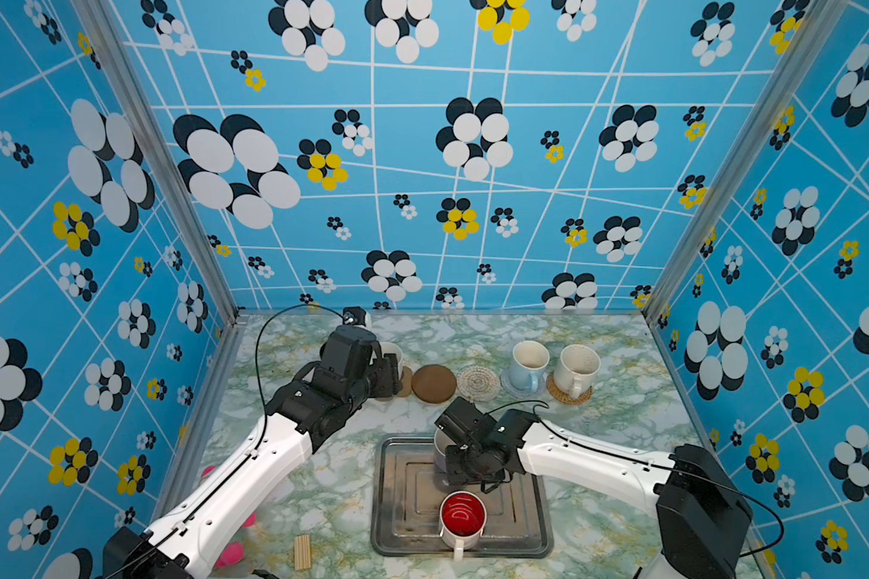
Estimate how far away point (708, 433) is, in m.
1.033
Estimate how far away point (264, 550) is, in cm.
84.0
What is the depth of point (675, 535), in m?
0.457
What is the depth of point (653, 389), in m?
1.064
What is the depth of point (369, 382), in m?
0.668
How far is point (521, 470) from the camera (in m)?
0.605
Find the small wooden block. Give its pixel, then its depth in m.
(302, 544), 0.828 m
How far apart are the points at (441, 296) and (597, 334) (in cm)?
43.5
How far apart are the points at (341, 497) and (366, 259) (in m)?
0.592
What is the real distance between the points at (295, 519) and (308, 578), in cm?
11.5
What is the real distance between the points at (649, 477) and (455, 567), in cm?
46.1
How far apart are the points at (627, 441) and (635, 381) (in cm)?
17.4
